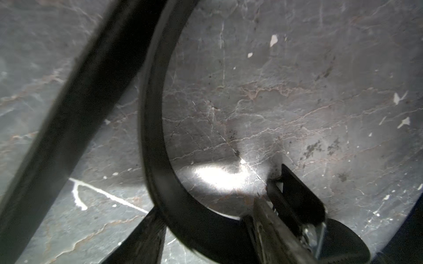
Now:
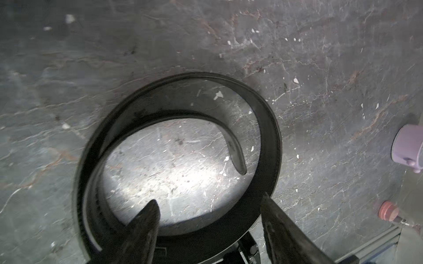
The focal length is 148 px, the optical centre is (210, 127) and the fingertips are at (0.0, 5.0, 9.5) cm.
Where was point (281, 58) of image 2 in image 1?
out of view
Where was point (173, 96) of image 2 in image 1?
[354, 125]
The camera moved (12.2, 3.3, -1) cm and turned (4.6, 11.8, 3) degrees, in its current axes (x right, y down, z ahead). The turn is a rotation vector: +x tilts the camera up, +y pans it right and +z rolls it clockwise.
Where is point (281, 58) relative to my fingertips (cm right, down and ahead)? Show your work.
In image 1: out of view, so can't triangulate
Depth ≈ 17.9 cm
Right of the camera ≈ 8.5 cm
Down from the camera ≈ -7.8 cm
Offset = (right, down, depth) - fingertips = (8.5, -7.8, 17.9) - (0.0, 5.0, 9.5) = (8.5, -12.8, 8.4) cm
Between the fingers? no
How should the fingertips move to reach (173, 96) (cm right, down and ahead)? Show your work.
In image 1: (354, 125)
Lens distortion: small
Corrected for the turn = (354, 125) rotated by (-4.6, -11.8, -3) degrees = (304, 131)
Parallax in x = 304 - 173 = 131 px
Pixels from centre = 304 - 210 = 94 px
Depth = (focal length × move right - pixels from centre × move ahead) / parallax = (148 × 12.2 - 94 × (-1)) / 131 = (1805.6 - (-94)) / 131 = 1899.6 / 131 = 14.5 cm
Right of the camera ≈ -3.7 cm
Down from the camera ≈ -2.9 cm
Offset = (right, down, depth) - fingertips = (-3.7, -2.9, 14.5) - (0.0, 5.0, 9.5) = (-3.7, -7.9, 5.0) cm
Between the fingers? no
